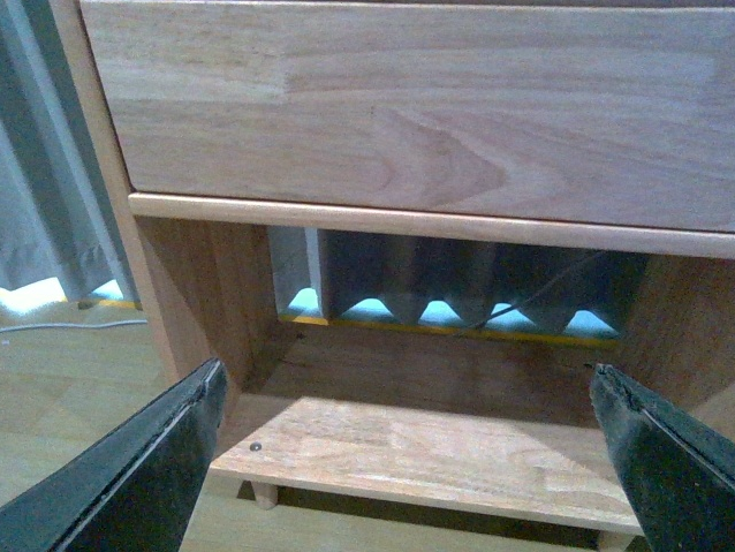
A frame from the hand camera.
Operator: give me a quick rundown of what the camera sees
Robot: A light wooden cabinet fills most of the view, with a closed flat panel on top and an empty open space below. Grey-blue curtains hang behind it, with light coming in under their hem and a thin cable running near the back. Two dark gripper fingers reach in from the lower left and right corners.
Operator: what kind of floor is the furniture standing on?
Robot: Light wood-look floor
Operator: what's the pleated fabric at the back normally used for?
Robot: Covering a window or blocking light
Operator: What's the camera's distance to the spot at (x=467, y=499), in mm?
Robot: 515 mm.
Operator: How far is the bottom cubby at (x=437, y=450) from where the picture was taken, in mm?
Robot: 573 mm.
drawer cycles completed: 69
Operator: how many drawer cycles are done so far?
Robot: 69 cycles
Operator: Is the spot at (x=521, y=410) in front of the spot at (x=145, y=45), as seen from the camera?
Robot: No.
